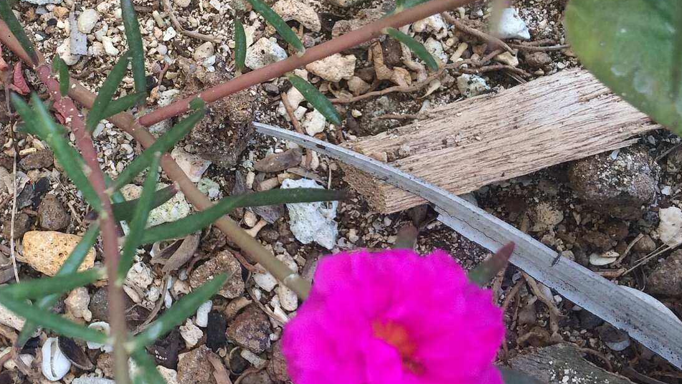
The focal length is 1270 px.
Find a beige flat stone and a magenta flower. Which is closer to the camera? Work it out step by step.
Beige flat stone: at (50, 251), depth ~ 22.5 cm
Magenta flower: at (395, 357), depth ~ 16.9 cm
Depths: 16.9 < 22.5
Answer: magenta flower
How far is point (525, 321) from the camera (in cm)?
23.0
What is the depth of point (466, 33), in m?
0.238
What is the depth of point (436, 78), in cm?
23.7
